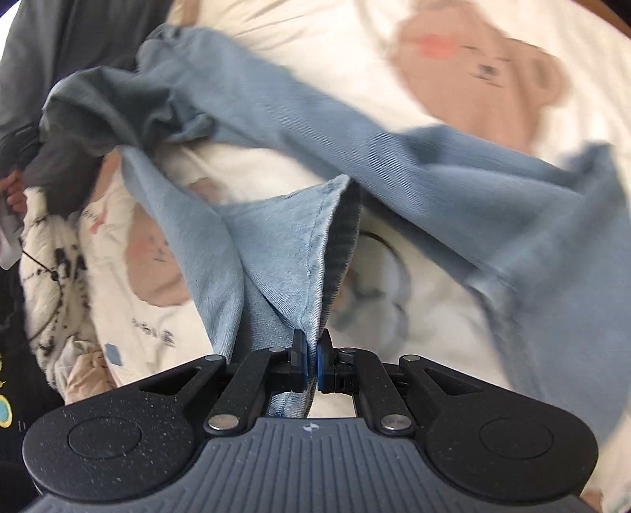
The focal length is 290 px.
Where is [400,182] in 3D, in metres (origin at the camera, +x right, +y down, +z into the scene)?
(0.056, -0.052, 0.174)

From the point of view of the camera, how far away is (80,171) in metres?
0.486

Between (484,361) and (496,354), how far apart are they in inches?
0.43

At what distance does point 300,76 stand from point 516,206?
0.269m

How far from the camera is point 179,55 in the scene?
32.1 cm

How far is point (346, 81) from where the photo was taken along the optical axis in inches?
10.23

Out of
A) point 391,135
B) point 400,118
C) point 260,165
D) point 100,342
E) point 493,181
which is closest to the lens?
point 493,181

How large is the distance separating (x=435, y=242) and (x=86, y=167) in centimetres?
70.8

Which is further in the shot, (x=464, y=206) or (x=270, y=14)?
(x=270, y=14)

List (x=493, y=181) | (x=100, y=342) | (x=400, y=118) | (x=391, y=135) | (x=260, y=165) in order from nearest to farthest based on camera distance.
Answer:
1. (x=493, y=181)
2. (x=391, y=135)
3. (x=400, y=118)
4. (x=260, y=165)
5. (x=100, y=342)

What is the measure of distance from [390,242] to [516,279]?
108mm

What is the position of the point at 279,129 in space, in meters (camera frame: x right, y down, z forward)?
(-0.029, -0.117, 0.234)

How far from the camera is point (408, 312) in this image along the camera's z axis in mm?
220

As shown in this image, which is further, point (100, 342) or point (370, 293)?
point (100, 342)

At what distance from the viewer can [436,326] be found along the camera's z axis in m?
0.209

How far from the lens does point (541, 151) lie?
6.80 inches

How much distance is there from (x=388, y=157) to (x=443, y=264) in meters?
0.093

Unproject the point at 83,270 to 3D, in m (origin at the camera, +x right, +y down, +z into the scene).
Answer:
(-0.508, 0.014, 0.500)

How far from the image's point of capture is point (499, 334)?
16.5 cm

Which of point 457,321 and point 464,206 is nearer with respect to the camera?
point 464,206

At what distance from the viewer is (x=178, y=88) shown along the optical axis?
314 mm

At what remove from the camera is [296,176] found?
0.917ft

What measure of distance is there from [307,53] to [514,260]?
312mm
